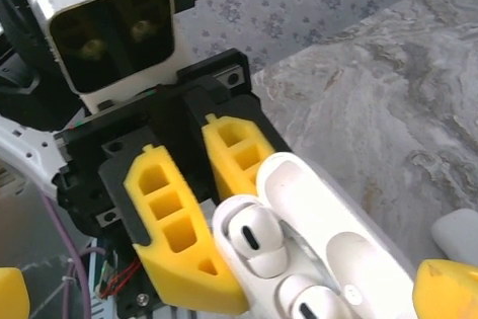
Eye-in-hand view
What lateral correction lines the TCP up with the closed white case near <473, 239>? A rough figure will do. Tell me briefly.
21 centimeters to the right or so.
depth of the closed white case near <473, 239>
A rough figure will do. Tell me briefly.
Depth: 32 centimeters.
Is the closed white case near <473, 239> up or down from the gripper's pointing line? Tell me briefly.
Move down.
